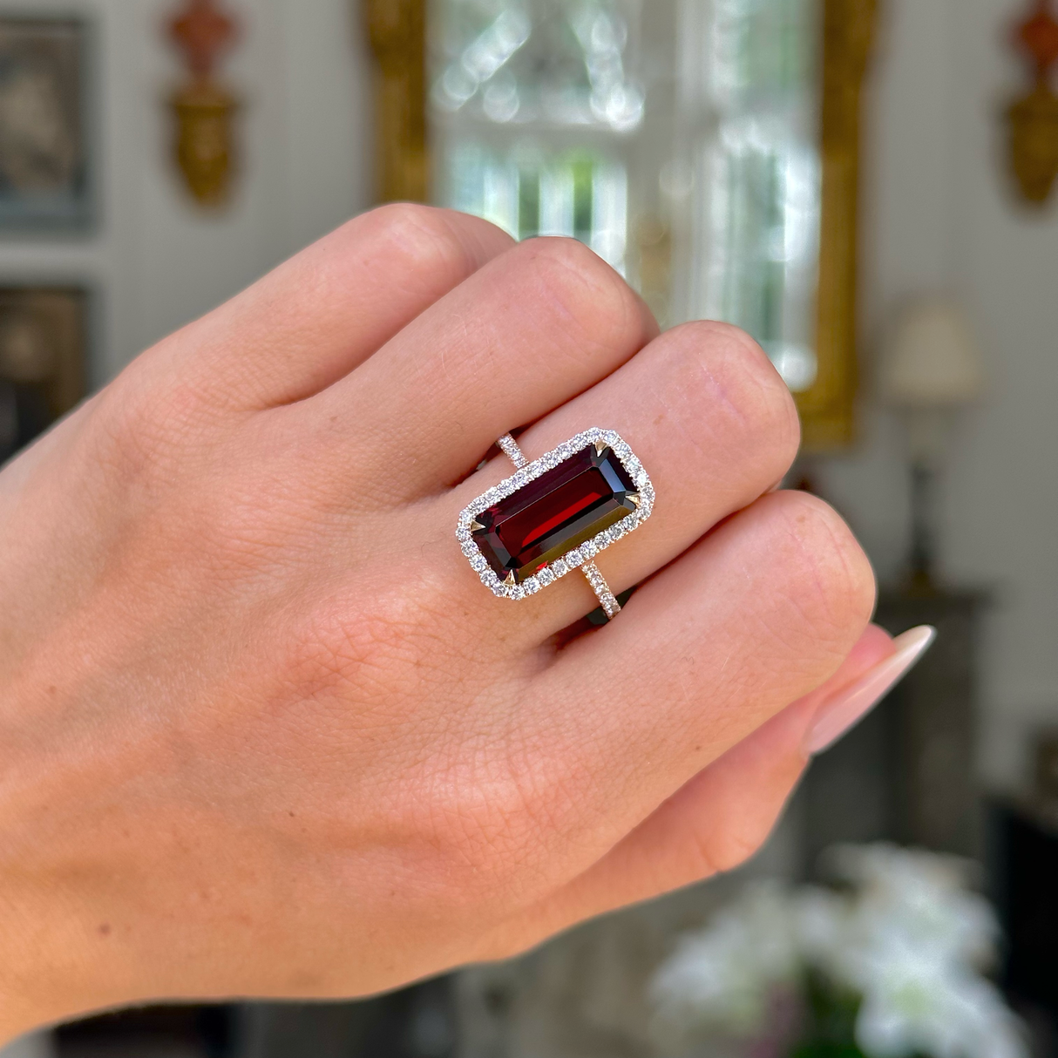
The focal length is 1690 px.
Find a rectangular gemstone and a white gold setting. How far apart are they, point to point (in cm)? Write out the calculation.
Rectangular gemstone: at (555, 512), depth ≈ 14.2 cm
White gold setting: at (574, 554), depth ≈ 14.4 cm
Gap in the image plane ≈ 0.4 cm
Depth gap = 14.4 − 14.2 = 0.2 cm
Total distance = √(gap in the image plane² + depth gap²) = √(0.4² + 0.2²) = 0.4 cm
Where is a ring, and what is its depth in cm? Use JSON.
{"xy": [555, 515], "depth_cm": 14.2}
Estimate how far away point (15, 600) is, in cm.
15.9
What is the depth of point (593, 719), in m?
0.146
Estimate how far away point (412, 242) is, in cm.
15.2
